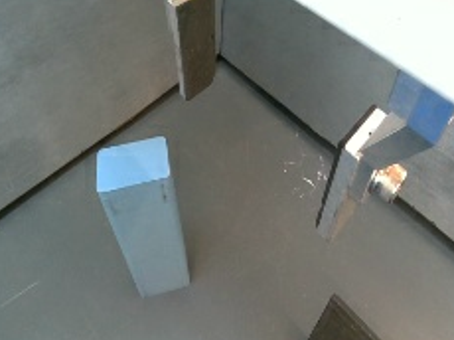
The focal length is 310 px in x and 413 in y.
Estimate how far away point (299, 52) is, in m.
0.34
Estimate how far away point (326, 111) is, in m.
0.32
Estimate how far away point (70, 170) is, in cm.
30.9
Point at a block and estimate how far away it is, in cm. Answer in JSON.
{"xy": [137, 192], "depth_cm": 17.5}
